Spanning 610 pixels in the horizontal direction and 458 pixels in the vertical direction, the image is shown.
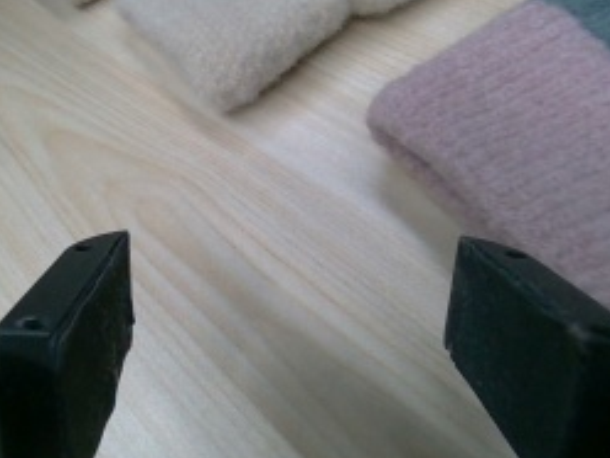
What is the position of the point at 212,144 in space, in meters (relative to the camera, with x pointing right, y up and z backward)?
(-0.028, 0.026, -0.160)

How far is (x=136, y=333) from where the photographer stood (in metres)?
0.139

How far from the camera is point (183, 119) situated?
0.167 metres

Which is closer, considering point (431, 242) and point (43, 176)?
point (431, 242)

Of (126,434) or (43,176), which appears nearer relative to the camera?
(126,434)

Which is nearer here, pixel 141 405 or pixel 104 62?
pixel 141 405

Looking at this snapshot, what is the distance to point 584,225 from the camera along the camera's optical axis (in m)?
0.110

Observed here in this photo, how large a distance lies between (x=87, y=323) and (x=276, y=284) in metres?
0.069

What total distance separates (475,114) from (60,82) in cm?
14.5

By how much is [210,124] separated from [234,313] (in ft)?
0.203

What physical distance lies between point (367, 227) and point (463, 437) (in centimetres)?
5.2

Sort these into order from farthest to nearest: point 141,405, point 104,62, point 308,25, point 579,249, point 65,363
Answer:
1. point 104,62
2. point 308,25
3. point 141,405
4. point 579,249
5. point 65,363

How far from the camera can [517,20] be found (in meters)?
0.135

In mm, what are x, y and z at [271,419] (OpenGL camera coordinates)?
(-8, -44, -123)

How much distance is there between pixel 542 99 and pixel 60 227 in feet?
0.443

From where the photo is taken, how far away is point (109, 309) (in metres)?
0.082

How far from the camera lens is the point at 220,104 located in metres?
0.157

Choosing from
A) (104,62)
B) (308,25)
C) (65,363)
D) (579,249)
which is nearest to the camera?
(65,363)

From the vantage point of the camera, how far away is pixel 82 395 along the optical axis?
0.227 ft

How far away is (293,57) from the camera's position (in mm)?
157

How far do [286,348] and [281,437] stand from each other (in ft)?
0.066

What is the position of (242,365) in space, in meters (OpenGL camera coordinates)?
(-0.016, -0.033, -0.129)

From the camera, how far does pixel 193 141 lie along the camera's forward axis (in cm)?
16.2
